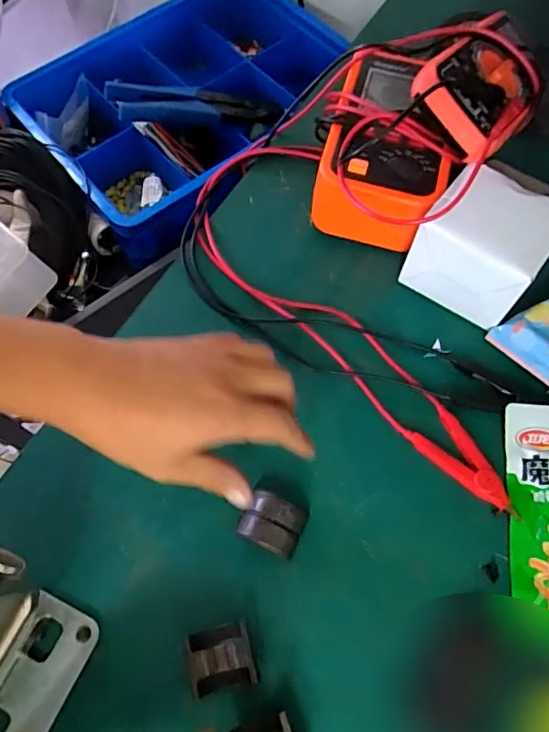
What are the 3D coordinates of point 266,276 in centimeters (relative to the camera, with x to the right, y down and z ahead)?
(-0.7, -7.7, 45.0)

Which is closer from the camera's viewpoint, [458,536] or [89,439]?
[89,439]

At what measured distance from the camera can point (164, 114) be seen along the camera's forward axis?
621 mm

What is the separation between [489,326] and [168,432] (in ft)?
0.88

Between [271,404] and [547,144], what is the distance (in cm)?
31.1

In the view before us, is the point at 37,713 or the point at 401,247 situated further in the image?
the point at 401,247

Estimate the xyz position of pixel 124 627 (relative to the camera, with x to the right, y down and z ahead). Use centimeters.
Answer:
(-9.8, 17.1, 32.7)

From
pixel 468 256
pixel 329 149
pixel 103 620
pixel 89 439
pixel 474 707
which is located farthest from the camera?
pixel 329 149

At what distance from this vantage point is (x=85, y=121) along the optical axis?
0.72 meters

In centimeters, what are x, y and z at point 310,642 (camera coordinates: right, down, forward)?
(2.3, 17.6, 31.9)

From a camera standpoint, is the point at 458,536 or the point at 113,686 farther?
the point at 458,536

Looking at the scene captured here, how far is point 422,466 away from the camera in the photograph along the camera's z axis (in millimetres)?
368

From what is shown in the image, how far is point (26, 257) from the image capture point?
513mm

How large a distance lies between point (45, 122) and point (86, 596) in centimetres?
58.0

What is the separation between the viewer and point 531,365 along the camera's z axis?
1.271 ft

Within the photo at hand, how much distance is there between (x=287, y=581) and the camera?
0.34 m

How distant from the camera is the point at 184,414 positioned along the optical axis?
26.8cm

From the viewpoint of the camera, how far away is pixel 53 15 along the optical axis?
876mm

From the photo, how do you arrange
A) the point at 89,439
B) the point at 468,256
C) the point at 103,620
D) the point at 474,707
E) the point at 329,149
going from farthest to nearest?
the point at 329,149 → the point at 468,256 → the point at 103,620 → the point at 474,707 → the point at 89,439

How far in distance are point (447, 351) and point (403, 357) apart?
0.04 meters

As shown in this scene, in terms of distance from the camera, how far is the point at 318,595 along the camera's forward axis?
33.3 centimetres

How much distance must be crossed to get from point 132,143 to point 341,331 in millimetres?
433

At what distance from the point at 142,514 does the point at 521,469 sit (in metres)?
0.27
